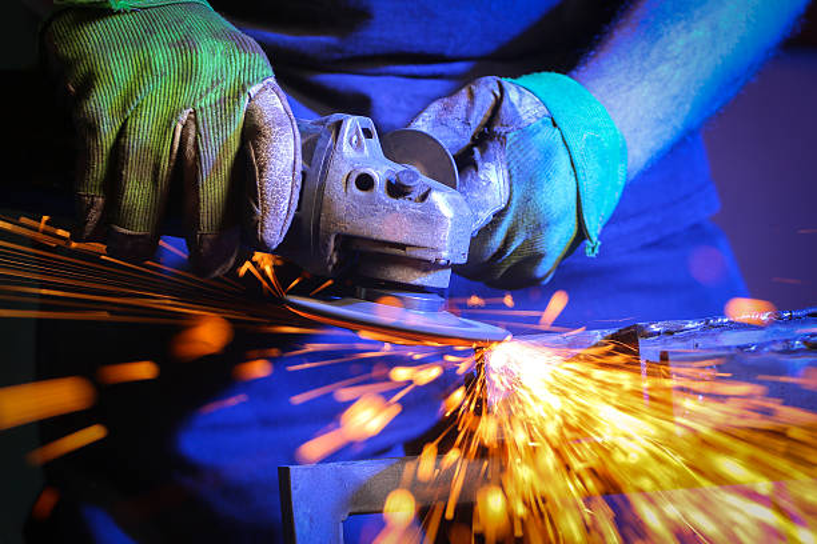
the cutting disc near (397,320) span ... 11 cm
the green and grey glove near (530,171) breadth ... 13 cm
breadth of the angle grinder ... 12 cm
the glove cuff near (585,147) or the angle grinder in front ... the angle grinder
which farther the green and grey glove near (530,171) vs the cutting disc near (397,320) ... the green and grey glove
